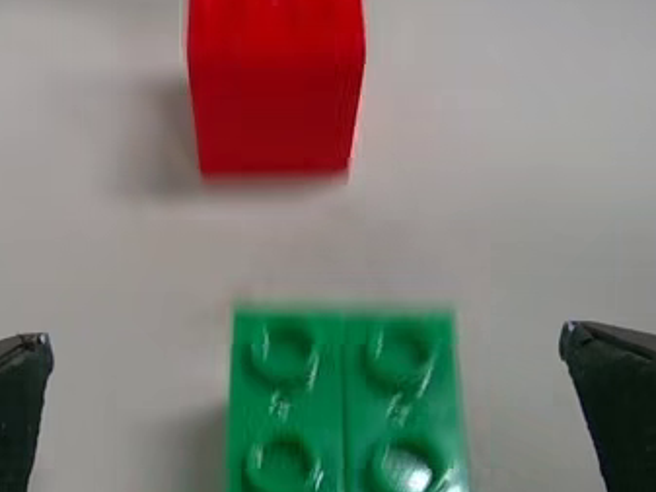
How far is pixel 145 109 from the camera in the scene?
16.5 cm

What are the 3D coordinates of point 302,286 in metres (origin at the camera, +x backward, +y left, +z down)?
(-0.147, 0.005, 0.008)

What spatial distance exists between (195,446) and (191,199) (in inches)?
2.07

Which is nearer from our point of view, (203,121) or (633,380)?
(633,380)

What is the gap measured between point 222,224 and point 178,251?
0.011 metres

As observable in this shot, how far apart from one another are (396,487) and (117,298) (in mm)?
69

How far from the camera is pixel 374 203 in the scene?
0.158m

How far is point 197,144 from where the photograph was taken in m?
0.148

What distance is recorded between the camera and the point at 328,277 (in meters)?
0.149

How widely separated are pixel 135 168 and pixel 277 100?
37 millimetres

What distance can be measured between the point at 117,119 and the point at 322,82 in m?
0.051

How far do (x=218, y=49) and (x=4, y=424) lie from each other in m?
0.076

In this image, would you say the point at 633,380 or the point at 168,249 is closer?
the point at 633,380

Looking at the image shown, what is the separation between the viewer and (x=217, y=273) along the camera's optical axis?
14.8cm

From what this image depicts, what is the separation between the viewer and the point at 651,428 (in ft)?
0.279

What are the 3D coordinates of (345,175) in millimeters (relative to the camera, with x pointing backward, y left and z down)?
(-160, -3, -14)

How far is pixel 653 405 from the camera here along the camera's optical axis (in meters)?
0.085

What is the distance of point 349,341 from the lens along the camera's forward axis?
11.0 centimetres

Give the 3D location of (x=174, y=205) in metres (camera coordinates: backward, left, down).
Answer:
(-0.155, 0.031, -0.008)

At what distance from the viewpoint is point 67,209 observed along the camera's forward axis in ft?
0.501
